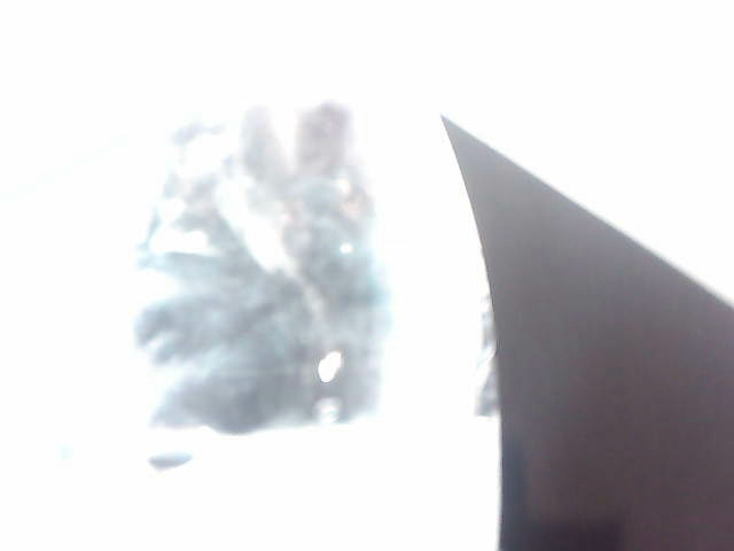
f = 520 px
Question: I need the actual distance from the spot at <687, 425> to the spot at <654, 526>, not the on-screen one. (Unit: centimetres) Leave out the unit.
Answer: 4.1

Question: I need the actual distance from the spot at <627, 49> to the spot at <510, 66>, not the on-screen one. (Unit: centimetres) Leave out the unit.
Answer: 5.2

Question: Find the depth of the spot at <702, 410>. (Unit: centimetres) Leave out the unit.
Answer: 20.6

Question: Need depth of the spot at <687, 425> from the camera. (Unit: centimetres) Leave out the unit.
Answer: 20.6

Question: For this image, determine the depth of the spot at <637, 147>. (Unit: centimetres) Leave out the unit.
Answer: 22.9

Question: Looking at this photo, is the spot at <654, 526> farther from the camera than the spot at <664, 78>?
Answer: No.

